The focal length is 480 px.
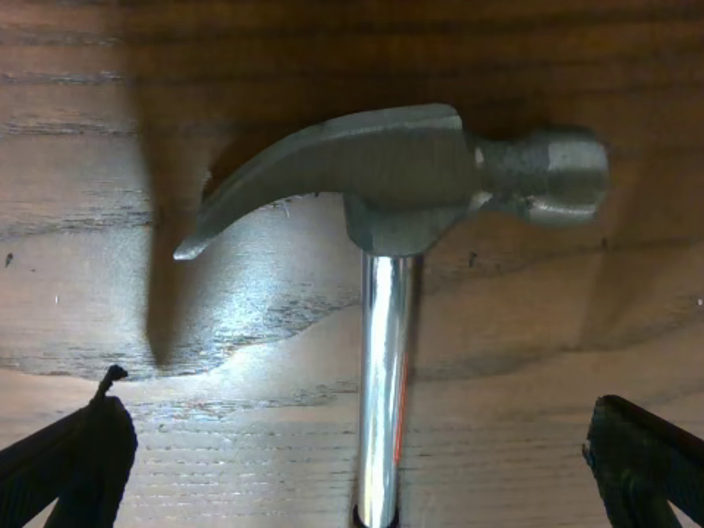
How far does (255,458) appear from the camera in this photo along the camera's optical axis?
123 millimetres

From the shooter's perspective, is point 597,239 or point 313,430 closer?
point 597,239

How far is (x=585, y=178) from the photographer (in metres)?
0.071

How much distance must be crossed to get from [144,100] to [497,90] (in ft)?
0.193

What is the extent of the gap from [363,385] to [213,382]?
34 millimetres

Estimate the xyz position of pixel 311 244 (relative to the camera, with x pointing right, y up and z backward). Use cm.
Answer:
(-0.8, 0.4, -9.2)

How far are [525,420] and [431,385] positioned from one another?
0.027 metres

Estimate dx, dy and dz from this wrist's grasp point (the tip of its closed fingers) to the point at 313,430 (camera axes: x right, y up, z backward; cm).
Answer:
(-1.0, -0.7, -2.3)

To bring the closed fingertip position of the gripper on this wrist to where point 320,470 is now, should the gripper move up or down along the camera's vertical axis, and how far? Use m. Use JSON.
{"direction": "down", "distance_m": 0.020}

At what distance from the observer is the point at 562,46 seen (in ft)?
0.246

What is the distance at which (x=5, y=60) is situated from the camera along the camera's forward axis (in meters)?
0.076

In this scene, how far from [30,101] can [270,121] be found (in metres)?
0.040

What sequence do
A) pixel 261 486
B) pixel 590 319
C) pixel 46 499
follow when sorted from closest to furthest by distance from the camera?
pixel 46 499
pixel 590 319
pixel 261 486

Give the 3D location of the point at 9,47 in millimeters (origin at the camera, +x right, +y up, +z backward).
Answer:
(-54, 34, -75)

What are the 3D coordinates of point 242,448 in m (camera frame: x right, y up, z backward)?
(-0.028, -0.047, -0.121)

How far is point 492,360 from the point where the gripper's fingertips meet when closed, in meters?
0.036

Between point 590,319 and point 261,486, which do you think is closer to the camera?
point 590,319

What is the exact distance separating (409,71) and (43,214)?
0.072 metres

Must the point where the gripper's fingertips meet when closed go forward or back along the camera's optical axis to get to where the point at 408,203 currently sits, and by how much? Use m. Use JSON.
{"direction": "back", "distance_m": 0.023}

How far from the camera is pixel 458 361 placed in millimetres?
107

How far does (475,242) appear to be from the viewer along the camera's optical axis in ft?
0.303

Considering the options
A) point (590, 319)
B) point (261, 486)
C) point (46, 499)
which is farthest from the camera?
point (261, 486)

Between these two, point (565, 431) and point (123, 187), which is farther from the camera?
point (565, 431)

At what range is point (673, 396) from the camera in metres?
0.113

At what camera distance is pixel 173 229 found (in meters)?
0.090

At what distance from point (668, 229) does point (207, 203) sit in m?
0.088

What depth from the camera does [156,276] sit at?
0.314ft
